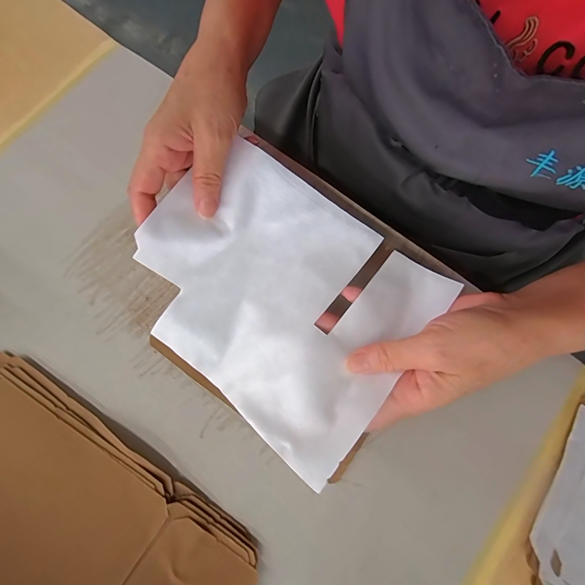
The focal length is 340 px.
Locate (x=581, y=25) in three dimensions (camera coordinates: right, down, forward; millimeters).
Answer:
(133, -123, 156)

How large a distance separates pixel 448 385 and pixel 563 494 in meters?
0.156

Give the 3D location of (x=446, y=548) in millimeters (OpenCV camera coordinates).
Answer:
(114, 189, 250)

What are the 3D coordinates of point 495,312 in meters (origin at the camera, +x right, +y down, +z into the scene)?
(0.123, 0.012, 0.206)

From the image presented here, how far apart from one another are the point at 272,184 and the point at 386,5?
131 millimetres

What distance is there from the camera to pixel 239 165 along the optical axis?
0.878 ft

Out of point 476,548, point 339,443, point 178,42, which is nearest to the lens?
point 339,443

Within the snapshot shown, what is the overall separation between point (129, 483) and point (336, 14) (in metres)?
0.376

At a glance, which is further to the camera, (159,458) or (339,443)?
(159,458)

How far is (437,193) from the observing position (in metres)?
0.307

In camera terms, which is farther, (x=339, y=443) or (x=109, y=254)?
(x=109, y=254)

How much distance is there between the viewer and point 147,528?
0.781ft

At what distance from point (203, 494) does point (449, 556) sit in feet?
0.613

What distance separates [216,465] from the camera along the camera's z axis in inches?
10.21

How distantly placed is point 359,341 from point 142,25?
5.072 ft

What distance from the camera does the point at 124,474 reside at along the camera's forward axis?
0.811 feet

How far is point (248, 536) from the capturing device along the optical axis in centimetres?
24.8

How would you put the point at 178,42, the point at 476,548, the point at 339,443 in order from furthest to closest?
1. the point at 178,42
2. the point at 476,548
3. the point at 339,443

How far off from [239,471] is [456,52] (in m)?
0.305

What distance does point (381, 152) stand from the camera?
316mm

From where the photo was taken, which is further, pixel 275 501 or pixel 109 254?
pixel 109 254

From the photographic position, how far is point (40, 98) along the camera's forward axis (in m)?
0.326

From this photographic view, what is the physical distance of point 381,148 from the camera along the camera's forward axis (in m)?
0.315
